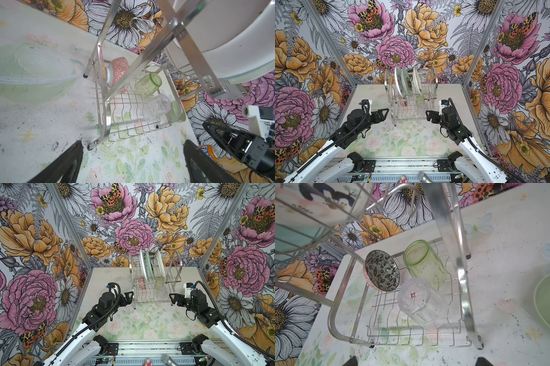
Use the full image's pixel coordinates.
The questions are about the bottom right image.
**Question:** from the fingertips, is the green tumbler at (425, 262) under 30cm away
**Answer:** yes

